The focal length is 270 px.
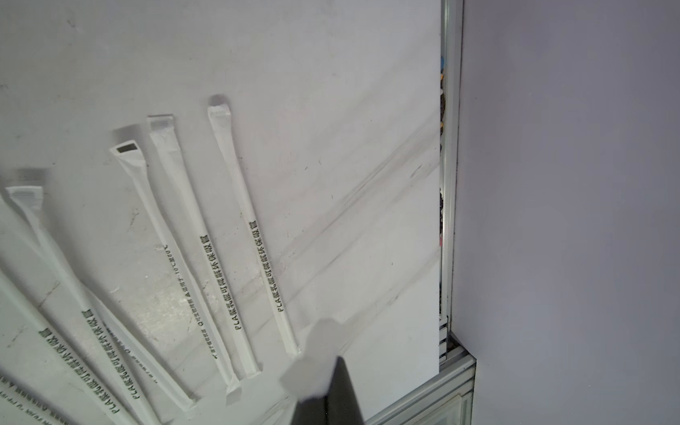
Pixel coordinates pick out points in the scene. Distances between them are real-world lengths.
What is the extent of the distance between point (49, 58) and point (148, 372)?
214 millimetres

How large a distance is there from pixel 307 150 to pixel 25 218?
183mm

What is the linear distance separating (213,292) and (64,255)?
3.87 inches

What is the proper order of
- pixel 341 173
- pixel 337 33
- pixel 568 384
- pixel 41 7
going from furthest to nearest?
pixel 568 384 → pixel 341 173 → pixel 337 33 → pixel 41 7

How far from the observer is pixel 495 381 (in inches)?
16.79

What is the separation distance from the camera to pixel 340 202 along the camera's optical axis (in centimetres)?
25.1

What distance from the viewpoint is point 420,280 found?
334mm

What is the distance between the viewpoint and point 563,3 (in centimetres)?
22.0

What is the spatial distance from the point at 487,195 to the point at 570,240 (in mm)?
87

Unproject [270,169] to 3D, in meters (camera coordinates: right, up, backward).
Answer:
(-0.056, 0.032, -0.213)

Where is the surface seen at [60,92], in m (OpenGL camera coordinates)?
(-0.160, 0.064, -0.146)

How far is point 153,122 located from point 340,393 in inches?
7.21

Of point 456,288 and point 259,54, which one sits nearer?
point 259,54

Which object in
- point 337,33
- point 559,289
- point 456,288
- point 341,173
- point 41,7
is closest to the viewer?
point 41,7

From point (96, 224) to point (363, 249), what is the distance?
218 mm

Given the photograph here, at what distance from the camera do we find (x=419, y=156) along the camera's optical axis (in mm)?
277

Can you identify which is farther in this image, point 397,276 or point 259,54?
point 397,276

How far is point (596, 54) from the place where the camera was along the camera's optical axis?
213 millimetres

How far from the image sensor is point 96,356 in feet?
0.63

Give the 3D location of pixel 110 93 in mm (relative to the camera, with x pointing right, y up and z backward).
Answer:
(-138, 66, -157)

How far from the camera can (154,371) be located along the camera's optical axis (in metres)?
0.21

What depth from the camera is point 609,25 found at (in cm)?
20.3
